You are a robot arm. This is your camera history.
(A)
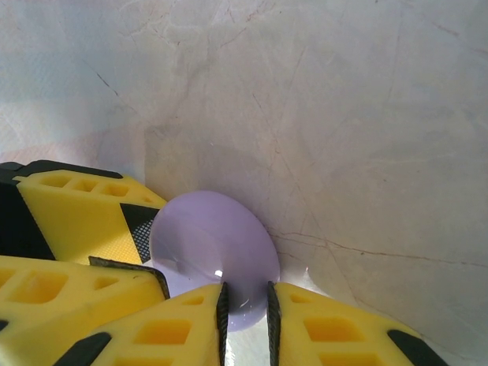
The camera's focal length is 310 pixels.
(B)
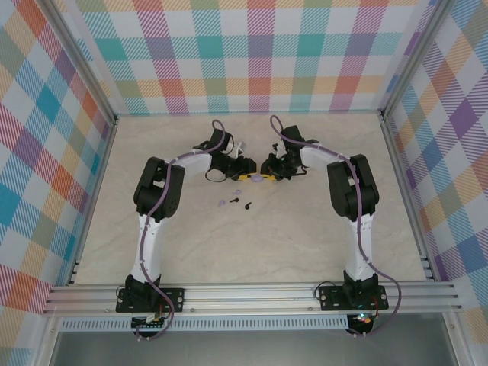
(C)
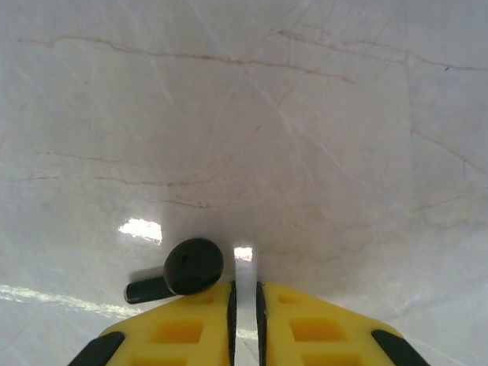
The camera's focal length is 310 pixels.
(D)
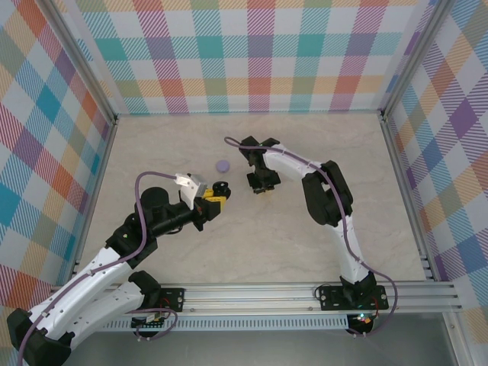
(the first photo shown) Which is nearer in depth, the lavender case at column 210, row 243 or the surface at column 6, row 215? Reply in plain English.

Out of the lavender case at column 210, row 243 and the surface at column 6, row 215, closest to the camera is the lavender case at column 210, row 243.

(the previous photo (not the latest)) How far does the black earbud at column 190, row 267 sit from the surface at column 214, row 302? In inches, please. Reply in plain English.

The surface at column 214, row 302 and the black earbud at column 190, row 267 are 0.4 inches apart.

